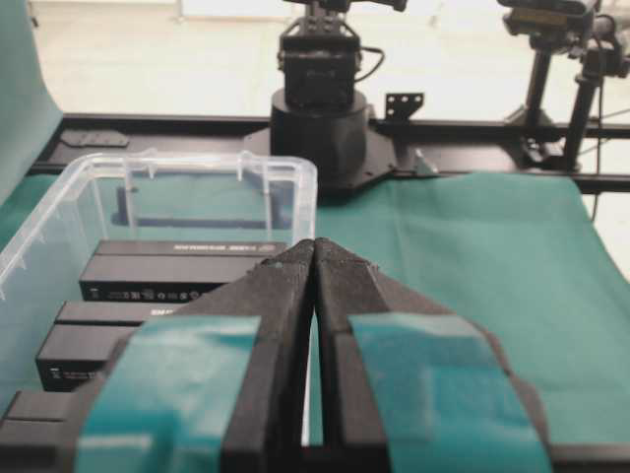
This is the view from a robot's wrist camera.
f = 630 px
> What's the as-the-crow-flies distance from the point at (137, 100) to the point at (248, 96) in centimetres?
about 47 cm
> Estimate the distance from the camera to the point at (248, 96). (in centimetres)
about 273 cm
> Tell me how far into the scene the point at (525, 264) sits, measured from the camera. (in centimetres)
about 67 cm
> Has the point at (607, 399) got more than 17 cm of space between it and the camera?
no
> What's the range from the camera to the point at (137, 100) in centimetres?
about 259 cm
